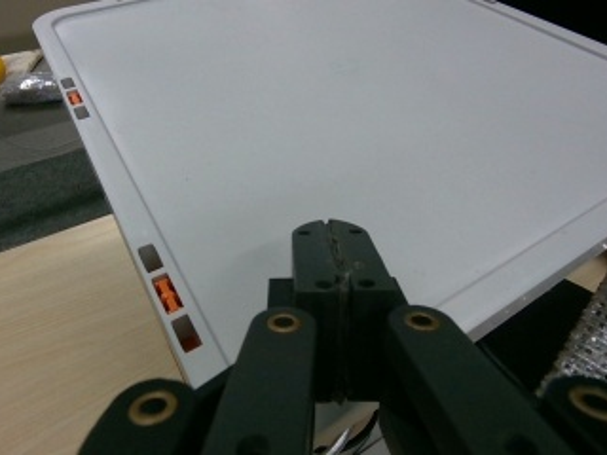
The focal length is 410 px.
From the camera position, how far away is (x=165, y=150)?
145mm

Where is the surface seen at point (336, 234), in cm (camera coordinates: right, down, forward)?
(0.8, 0.2, 9.6)

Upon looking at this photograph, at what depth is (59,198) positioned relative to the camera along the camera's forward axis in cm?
123.2

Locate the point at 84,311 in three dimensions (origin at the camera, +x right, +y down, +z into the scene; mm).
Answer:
(-158, 61, 290)

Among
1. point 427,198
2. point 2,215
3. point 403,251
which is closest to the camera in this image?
point 403,251

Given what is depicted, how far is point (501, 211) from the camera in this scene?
0.388ft

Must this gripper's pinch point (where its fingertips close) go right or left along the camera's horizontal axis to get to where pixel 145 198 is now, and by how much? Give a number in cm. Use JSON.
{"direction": "left", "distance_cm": 5.4}

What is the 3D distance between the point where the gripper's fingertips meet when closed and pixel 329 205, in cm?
1.6

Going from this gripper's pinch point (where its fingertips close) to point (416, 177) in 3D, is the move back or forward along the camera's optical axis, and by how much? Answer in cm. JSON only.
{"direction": "forward", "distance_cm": 2.1}

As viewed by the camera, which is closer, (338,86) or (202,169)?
(202,169)

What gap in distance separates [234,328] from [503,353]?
0.787 feet

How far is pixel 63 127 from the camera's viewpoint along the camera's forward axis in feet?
4.809

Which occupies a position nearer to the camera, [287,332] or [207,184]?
[287,332]

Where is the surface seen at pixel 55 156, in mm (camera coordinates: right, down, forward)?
(-839, -241, 1365)

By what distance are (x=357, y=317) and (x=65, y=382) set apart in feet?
0.845

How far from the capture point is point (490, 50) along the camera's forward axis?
206mm

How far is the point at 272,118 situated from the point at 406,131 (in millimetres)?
53

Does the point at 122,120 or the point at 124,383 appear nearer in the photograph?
the point at 122,120

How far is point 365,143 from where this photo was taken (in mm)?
153

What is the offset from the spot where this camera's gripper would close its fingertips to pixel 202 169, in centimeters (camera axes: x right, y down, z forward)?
(-4.1, -2.7, 2.2)

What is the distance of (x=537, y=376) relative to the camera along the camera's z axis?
263mm

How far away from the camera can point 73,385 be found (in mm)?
256

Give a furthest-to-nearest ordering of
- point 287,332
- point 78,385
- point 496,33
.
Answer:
1. point 78,385
2. point 496,33
3. point 287,332

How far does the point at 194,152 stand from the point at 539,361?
25.4 cm

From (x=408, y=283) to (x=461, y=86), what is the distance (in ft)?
0.406

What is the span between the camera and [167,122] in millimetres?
162

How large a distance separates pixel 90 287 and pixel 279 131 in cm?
22.5
